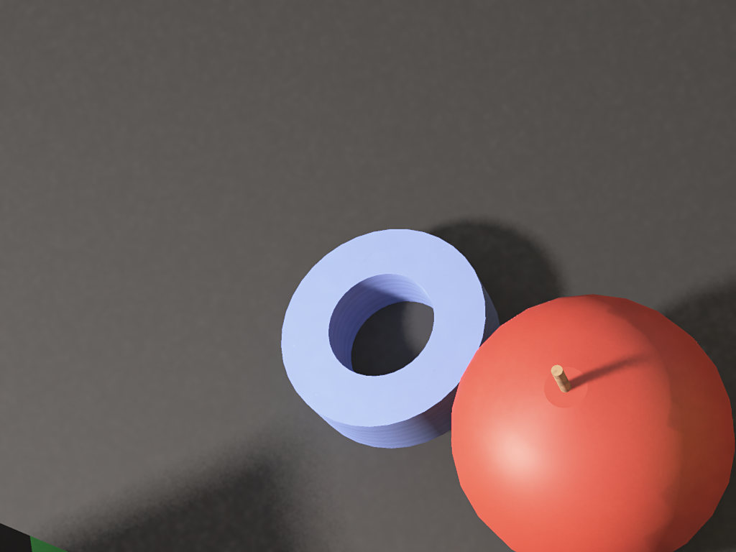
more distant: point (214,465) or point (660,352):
point (214,465)
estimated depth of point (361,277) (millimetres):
333
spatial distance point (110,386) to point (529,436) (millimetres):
170
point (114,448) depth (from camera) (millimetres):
359
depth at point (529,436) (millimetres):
250
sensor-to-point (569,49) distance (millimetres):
368
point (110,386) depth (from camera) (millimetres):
370
